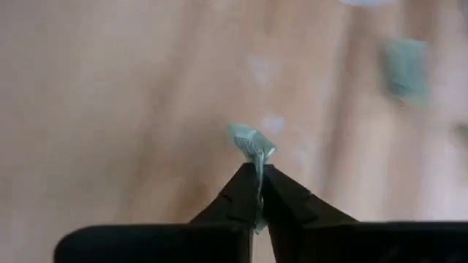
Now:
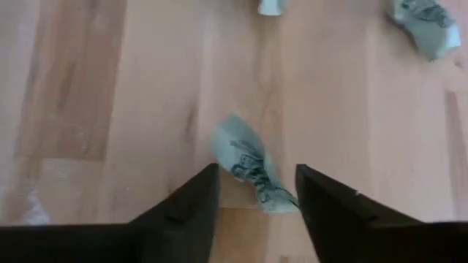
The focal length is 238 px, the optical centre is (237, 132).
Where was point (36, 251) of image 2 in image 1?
on the gripper
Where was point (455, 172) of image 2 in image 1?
out of view
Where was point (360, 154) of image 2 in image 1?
out of view
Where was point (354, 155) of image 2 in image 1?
out of view
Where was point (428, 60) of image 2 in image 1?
out of view
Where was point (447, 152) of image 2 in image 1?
out of view
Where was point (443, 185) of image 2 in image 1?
out of view
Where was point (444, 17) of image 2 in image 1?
out of view
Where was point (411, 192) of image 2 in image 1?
out of view
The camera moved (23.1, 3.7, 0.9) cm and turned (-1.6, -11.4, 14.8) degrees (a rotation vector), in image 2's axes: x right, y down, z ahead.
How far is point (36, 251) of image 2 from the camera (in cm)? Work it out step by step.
Same point in image 1: it moves with the camera, so can't triangulate
Depth ≈ 3.6 cm
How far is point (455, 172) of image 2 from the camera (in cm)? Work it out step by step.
Same point in image 1: out of view, so can't triangulate
Depth ≈ 12.4 cm
